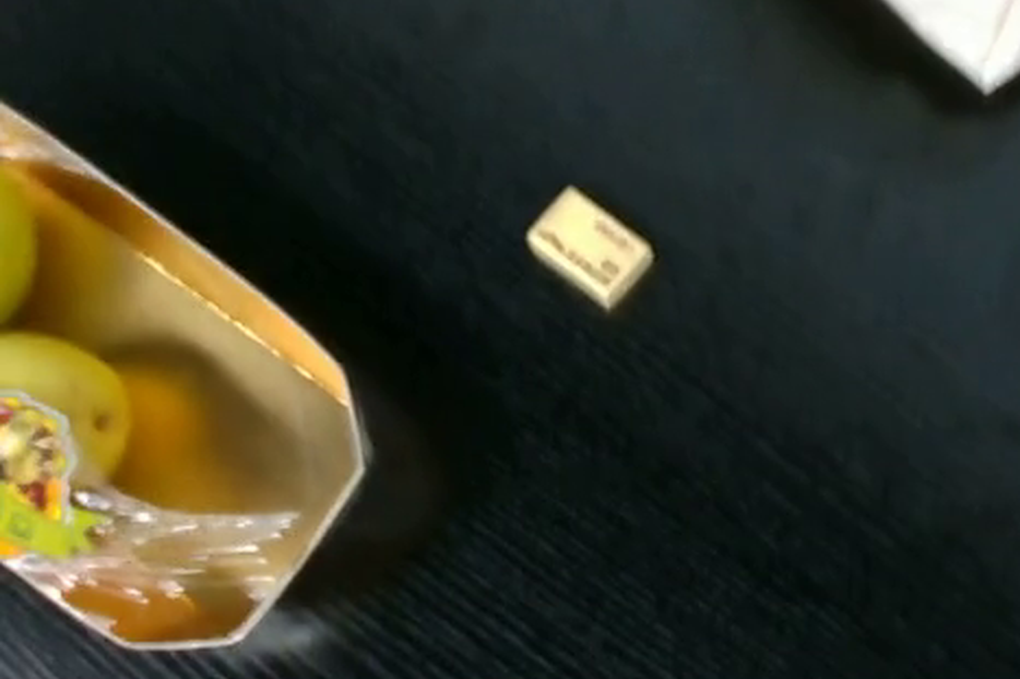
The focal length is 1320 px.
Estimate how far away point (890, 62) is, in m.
0.441
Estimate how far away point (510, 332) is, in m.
0.423
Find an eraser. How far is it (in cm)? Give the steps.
Location: (579, 241)
Edges: (544, 214), (637, 283)
Size in the image = sqrt((637 - 544)^2 + (283 - 214)^2) = 116 px
Actual size: about 3.8 cm
Distance from the camera = focal length * actual size / size in the image = 1320 * 3.8 / 116 = 43.2 cm
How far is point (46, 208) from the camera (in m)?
0.431
